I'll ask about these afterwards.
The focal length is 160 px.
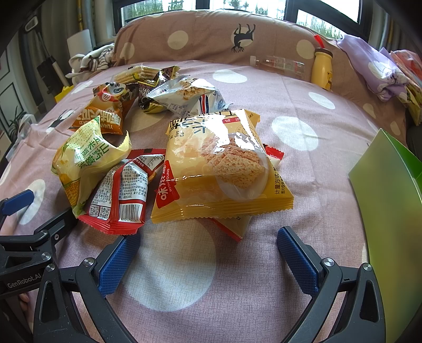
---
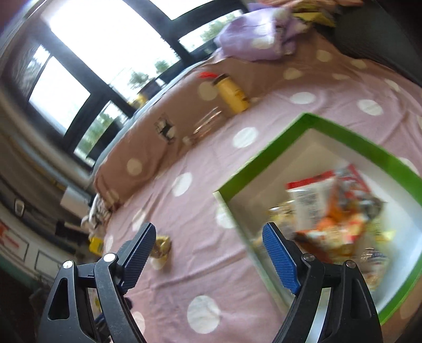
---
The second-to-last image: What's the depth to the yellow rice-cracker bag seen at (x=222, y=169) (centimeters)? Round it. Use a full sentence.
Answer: The distance between the camera and the yellow rice-cracker bag seen at (x=222, y=169) comes out to 9 cm.
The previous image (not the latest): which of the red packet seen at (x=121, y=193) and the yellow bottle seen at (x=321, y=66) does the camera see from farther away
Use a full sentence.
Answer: When the red packet seen at (x=121, y=193) and the yellow bottle seen at (x=321, y=66) are compared by camera distance, the farther is the yellow bottle.
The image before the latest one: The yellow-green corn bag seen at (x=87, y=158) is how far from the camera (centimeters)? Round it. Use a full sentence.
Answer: The distance from the camera to the yellow-green corn bag seen at (x=87, y=158) is 11 cm.
